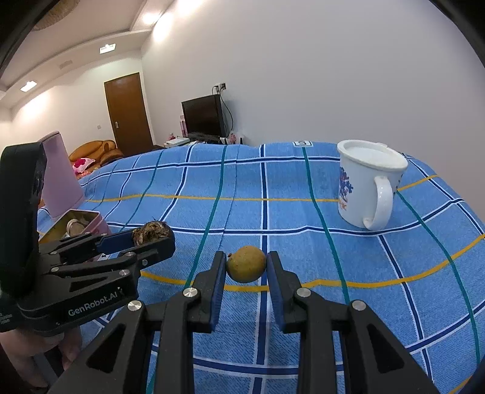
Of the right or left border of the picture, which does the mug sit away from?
Left
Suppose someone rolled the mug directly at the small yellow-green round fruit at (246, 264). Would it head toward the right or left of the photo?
Left
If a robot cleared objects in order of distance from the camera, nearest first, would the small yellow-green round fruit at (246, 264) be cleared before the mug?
Yes
